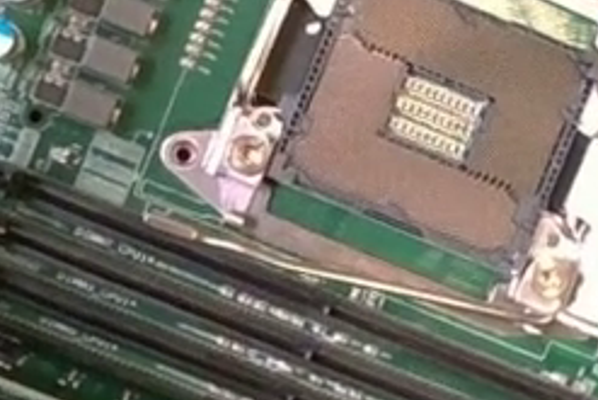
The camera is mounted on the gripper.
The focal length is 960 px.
Q1. Please work out how wide the processor chip @ (x=437, y=110) is. (in meters)
A1. About 0.058 m across.

Q2. What depth does the camera see the processor chip @ (x=437, y=110) at, in meters?
A2. Maybe 0.210 m.

